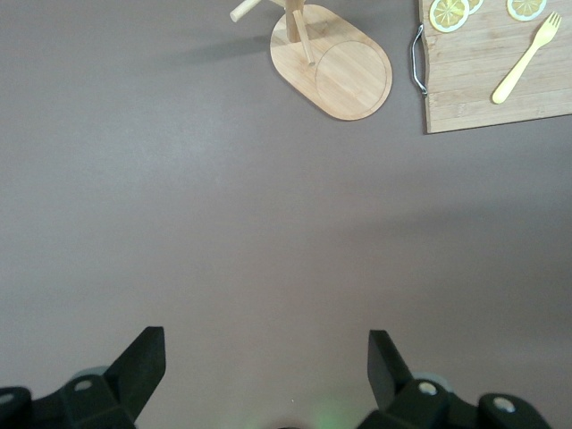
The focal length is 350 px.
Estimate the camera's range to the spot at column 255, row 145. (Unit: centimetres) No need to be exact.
61
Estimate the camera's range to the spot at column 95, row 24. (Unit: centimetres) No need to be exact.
58
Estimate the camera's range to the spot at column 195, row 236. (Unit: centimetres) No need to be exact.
64
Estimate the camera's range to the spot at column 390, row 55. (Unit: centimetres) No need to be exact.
58
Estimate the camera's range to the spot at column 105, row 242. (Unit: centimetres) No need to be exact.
64
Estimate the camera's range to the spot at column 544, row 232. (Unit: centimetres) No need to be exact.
63
